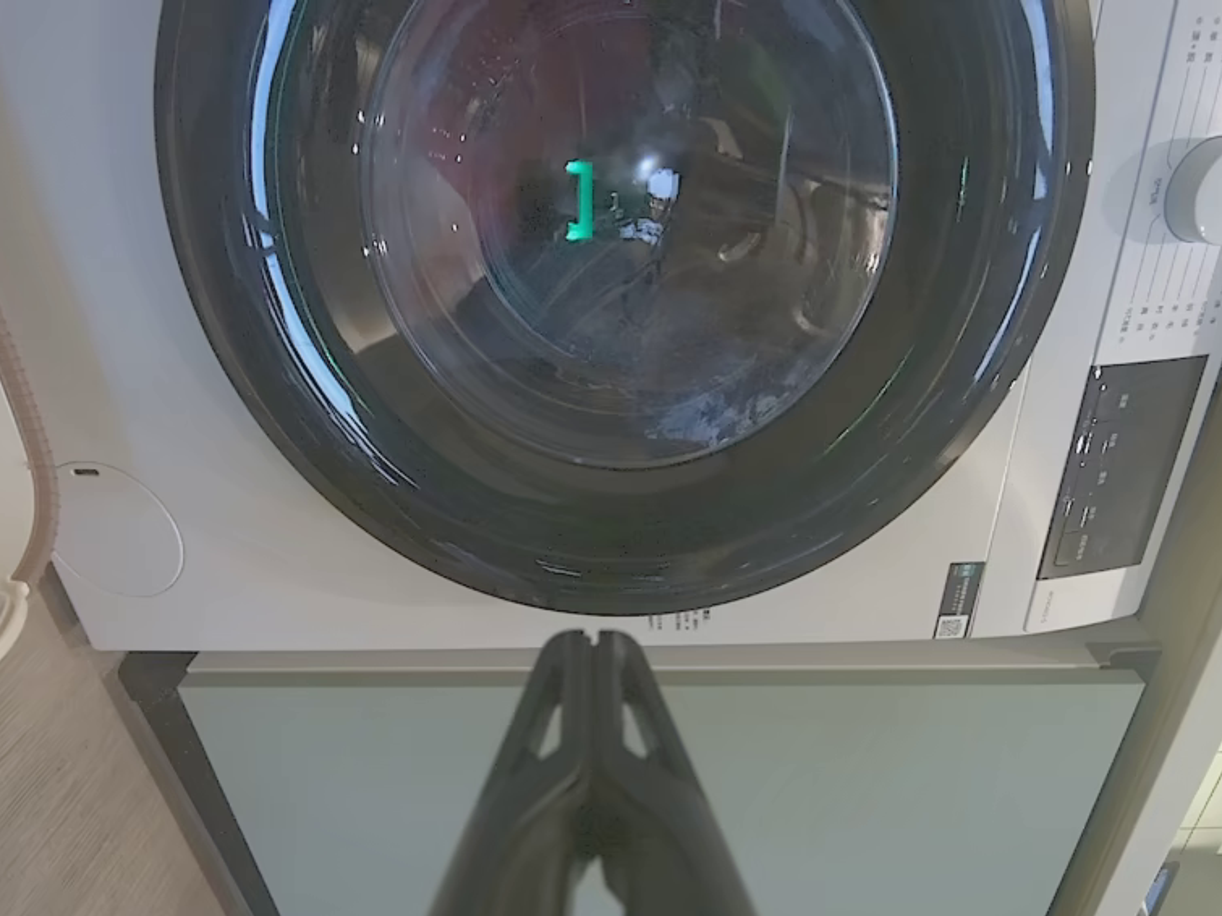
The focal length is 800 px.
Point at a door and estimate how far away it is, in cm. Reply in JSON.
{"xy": [619, 534], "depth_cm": 50.2}
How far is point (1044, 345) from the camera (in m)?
0.45
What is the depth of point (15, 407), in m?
0.42
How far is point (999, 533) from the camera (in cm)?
51.4
